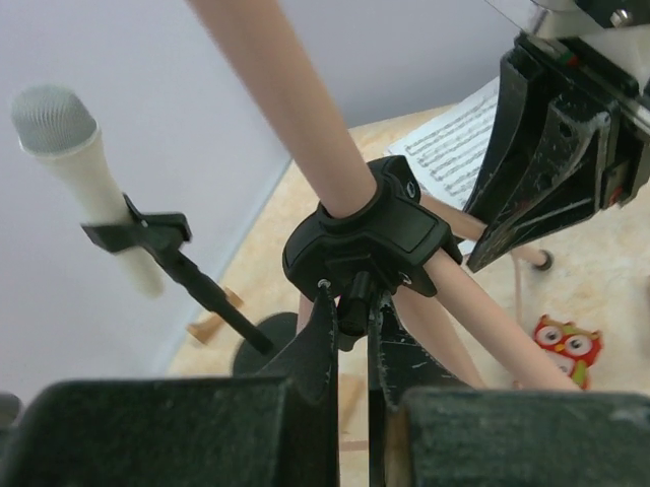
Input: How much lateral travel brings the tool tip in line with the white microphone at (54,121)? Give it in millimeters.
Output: Estimate: 194 millimeters left.
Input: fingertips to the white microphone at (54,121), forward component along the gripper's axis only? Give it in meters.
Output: Something like 0.156 meters.
